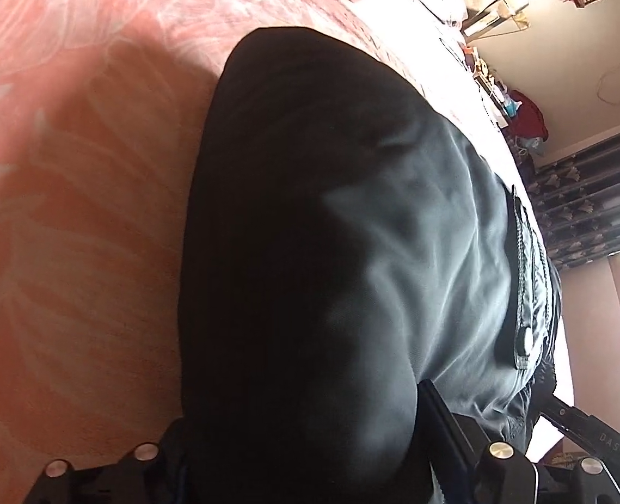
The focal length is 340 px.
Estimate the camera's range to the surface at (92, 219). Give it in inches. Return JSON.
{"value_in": 4.4}

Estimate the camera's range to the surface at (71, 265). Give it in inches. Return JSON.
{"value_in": 3.9}

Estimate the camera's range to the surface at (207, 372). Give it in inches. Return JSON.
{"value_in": 3.5}

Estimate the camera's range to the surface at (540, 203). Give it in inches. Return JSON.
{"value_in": 90.7}

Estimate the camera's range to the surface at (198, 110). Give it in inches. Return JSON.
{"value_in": 6.5}

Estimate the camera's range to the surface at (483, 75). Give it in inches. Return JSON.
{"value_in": 59.5}

